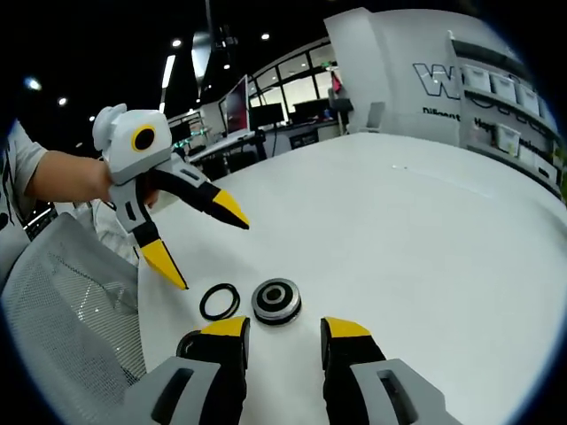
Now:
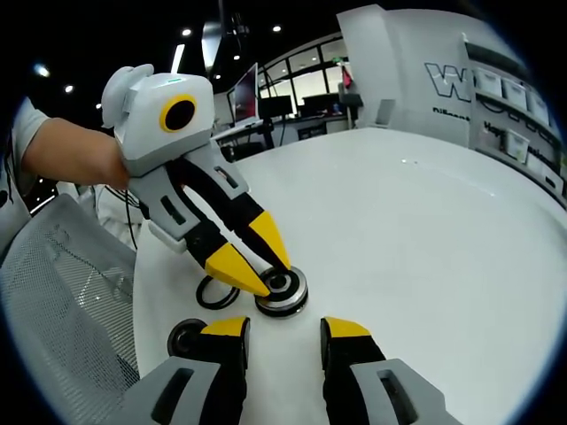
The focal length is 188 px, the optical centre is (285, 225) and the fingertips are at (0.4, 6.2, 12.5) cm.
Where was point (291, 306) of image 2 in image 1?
[287, 315]
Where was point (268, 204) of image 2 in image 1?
[262, 217]
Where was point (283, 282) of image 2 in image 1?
[278, 293]
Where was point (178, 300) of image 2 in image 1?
[182, 311]
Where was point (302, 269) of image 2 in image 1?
[295, 281]
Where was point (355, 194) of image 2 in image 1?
[347, 204]
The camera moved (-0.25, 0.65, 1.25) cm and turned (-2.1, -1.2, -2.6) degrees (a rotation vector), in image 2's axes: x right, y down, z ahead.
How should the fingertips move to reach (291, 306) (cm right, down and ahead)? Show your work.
Match in image 1: (287, 315)
Lens distortion: small
Without the rotation = (287, 315) rotated by (2.1, 1.2, 2.6) degrees = (287, 307)
Disparity in x = 287 − 291 = -4 px, too small to triangulate
Estimated depth ≈ 12.6 cm
Right of the camera ≈ 0.5 cm
Down from the camera ≈ 5.8 cm
Offset = (right, down, depth) − fingertips = (0.5, 5.8, 12.6) − (0.4, 6.2, 12.5) = (0.1, -0.4, 0.1) cm
Between the fingers? yes
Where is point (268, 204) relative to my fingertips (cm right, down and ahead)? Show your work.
Match in image 1: (262, 217)
Lens distortion: small
Without the rotation = (262, 217) rotated by (2.1, 1.2, 2.6) degrees = (266, 209)
Disparity in y = 209 − 204 = 5 px, too small to triangulate
Estimated depth ≈ 28.6 cm
Right of the camera = (x − centre x) × depth ÷ focal length = (268 − 285) × 28.6 ÷ 188 = -2.6 cm
Down from the camera = (y − centre y) × depth ÷ focal length = (204 − 225) × 28.6 ÷ 188 = -3.2 cm
Offset = (right, down, depth) − fingertips = (-2.6, -3.2, 28.6) − (0.4, 6.2, 12.5) = (-3.0, -9.4, 16.1) cm
Between the fingers? no
